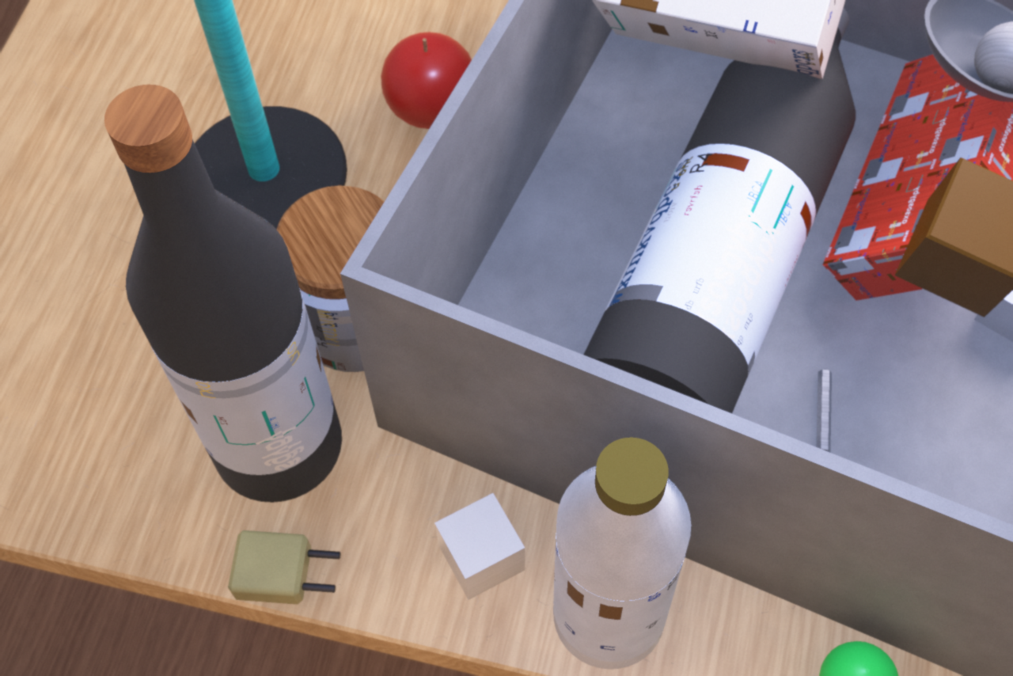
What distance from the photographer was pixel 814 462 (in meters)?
0.572

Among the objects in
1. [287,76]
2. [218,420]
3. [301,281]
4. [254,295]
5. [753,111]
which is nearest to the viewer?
[254,295]

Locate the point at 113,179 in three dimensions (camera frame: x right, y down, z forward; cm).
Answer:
(-25.8, -10.4, 86.4)

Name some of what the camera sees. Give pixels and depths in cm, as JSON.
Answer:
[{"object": "bowl", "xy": [962, 39], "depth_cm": 77.5}]

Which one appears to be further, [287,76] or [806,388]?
[287,76]

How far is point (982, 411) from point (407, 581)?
347 millimetres

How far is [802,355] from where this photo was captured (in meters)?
0.787

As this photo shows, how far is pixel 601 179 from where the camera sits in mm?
853

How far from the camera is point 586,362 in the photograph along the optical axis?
0.598 m

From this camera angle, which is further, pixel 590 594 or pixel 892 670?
pixel 892 670

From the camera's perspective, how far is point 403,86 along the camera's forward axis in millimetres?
836

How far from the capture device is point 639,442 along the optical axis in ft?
1.808

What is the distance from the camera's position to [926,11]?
0.752 m

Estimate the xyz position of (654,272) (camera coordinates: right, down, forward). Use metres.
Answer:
(0.081, -0.036, 0.721)

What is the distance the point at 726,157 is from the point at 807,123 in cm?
5.6

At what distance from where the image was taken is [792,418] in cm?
76.7

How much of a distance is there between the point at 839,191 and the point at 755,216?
0.136 meters

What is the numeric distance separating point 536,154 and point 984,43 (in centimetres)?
27.7
